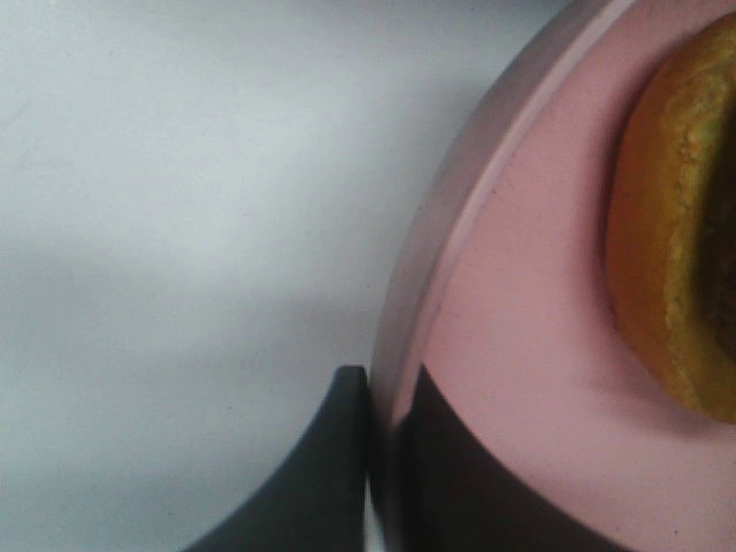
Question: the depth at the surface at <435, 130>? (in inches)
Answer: 8.8

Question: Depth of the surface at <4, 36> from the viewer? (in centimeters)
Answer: 15.4

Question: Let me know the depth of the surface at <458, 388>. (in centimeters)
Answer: 12.2

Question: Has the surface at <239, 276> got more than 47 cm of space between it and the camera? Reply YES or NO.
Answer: NO

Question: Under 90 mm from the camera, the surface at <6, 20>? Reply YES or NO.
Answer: NO

